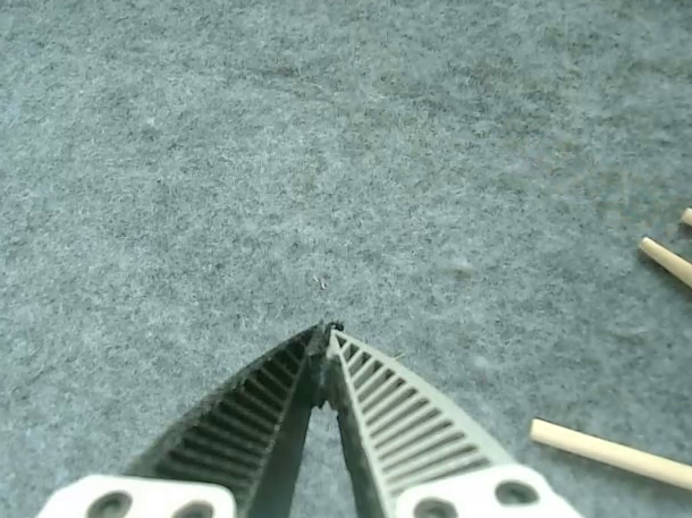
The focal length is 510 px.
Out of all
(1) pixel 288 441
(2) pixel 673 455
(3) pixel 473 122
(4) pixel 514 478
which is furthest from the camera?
(3) pixel 473 122

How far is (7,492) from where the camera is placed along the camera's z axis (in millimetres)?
159

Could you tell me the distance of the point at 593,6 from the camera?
190mm

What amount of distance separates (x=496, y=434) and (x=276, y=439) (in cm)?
7.9

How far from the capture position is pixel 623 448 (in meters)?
0.136

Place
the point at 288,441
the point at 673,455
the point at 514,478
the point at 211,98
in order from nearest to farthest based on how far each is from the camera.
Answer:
the point at 514,478, the point at 288,441, the point at 673,455, the point at 211,98

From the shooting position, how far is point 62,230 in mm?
191

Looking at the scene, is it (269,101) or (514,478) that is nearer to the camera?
(514,478)

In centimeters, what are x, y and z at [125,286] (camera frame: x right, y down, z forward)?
(-7.7, 0.9, 17.9)

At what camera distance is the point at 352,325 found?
0.161m

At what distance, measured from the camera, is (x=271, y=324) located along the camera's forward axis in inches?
6.52

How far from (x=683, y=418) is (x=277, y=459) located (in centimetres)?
11.5

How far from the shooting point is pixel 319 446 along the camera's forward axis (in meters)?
0.149

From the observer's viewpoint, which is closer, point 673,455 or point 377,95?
point 673,455

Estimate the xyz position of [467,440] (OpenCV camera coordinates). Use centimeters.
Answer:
(1.9, 2.8, 7.9)

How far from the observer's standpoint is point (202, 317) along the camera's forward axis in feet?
0.558

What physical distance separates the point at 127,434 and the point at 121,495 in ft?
0.330

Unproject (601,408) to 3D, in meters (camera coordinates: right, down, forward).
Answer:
(0.071, 0.041, 0.143)

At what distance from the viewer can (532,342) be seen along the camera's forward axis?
151 millimetres

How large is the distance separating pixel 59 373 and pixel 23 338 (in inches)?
0.80

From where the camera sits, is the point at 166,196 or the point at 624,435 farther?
the point at 166,196

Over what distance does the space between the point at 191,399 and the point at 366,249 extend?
7.3 cm

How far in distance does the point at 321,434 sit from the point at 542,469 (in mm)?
61
